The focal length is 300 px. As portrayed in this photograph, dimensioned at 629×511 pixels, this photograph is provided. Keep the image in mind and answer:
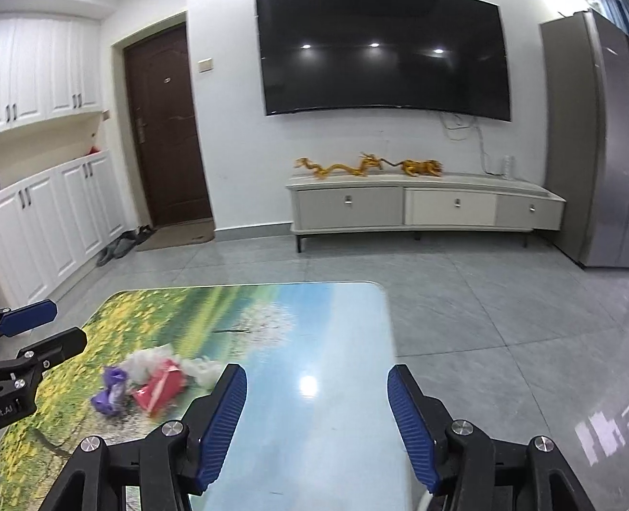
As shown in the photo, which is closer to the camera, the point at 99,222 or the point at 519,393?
the point at 519,393

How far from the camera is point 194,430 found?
6.9cm

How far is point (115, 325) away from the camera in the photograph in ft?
1.488

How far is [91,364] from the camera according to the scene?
1.175 feet

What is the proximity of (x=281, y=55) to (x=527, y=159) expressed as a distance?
1.779 m

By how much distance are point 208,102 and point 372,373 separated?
191.8 cm

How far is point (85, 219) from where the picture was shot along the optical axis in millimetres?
1872

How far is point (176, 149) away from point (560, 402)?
3.043 meters

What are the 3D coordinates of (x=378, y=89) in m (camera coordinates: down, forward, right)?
(-0.995, 1.532, 0.371)

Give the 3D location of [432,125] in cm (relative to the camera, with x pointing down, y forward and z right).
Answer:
(-84.4, 164.9, 73.6)

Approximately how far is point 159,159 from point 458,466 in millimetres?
2938

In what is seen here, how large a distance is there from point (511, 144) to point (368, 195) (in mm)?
1164

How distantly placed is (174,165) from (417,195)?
2081mm

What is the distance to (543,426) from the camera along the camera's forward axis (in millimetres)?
585

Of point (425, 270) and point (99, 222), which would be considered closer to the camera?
point (425, 270)

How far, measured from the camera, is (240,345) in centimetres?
38.7

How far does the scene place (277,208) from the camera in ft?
6.435

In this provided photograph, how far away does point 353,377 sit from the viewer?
0.317 meters

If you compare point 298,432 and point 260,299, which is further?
point 260,299

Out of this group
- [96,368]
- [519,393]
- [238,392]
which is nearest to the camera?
[238,392]

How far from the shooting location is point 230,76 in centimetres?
158.0

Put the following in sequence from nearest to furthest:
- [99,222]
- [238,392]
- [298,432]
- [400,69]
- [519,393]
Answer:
[238,392] → [298,432] → [519,393] → [400,69] → [99,222]

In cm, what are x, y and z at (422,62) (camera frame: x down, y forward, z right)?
(-118.6, 142.3, 63.2)
